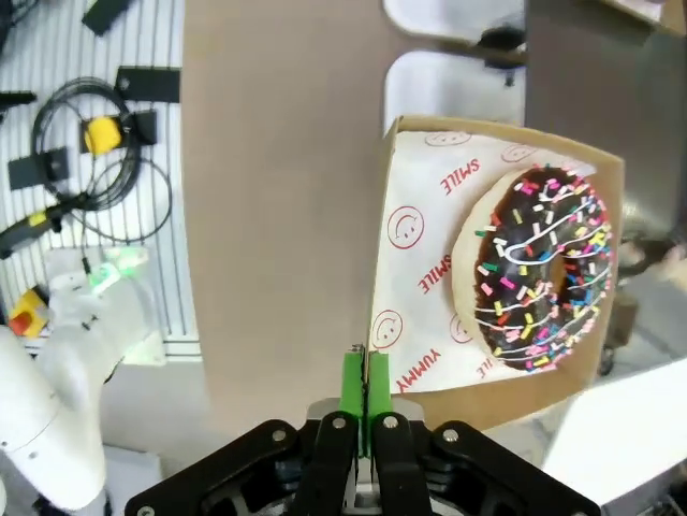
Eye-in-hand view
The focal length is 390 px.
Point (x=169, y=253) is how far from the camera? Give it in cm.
Close to 63.1 centimeters.
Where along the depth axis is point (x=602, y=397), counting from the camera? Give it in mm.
Somewhere near 728 millimeters.
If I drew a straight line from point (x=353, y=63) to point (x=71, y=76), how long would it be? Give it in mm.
Best guess: 497 millimeters.
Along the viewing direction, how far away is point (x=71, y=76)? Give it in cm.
That's 49.8 centimeters.
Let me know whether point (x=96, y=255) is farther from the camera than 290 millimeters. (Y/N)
Y
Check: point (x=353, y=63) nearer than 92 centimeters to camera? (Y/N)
Y
